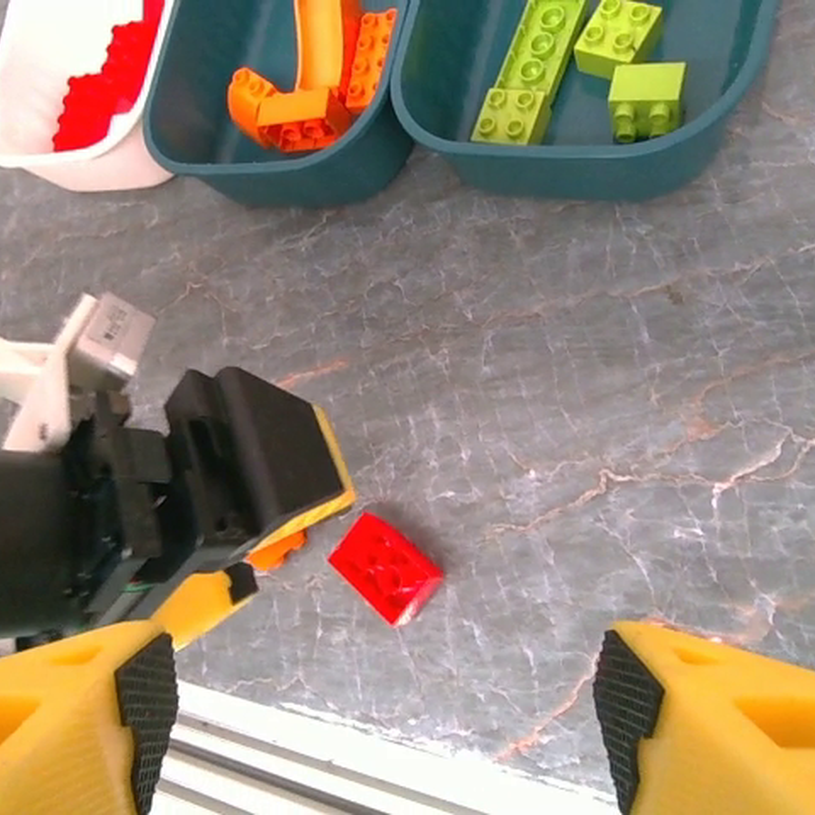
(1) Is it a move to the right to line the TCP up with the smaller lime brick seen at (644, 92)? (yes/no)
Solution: Yes
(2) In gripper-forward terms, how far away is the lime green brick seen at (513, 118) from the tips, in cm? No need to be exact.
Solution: Estimated 30 cm.
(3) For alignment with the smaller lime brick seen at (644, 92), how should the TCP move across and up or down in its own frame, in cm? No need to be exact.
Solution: You'd move 12 cm to the right and 7 cm up.
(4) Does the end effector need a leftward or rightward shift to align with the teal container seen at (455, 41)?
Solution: My answer: right.
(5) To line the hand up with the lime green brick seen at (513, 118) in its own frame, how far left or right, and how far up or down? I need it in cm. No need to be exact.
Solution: In the tool frame, pointing the fingers straight at the lime green brick seen at (513, 118) calls for a shift of 7 cm to the right and 6 cm up.
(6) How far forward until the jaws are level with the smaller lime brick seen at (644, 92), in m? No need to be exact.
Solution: 0.27 m or so.
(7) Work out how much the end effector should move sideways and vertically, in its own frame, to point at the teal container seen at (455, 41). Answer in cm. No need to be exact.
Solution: To center the teal container seen at (455, 41) on the tool axis, the gripper moves 4 cm to the right and 9 cm up.
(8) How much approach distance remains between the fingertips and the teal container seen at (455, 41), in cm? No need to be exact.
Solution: Something like 34 cm.
